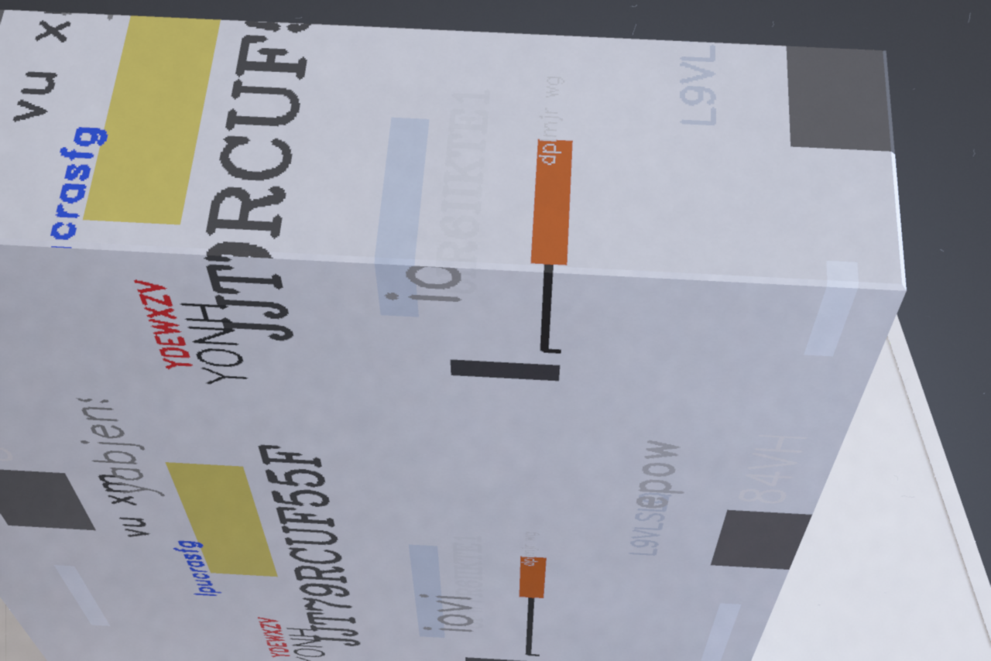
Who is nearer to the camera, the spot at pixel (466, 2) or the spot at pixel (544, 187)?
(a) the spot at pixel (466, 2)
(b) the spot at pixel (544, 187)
(b)
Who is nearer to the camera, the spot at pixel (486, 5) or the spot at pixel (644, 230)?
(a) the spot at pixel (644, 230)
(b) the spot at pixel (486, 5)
(a)
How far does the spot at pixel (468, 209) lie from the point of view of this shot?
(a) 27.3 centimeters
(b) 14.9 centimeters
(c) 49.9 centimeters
(a)
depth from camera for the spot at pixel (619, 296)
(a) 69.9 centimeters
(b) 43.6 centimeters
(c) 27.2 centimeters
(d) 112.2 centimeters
(c)
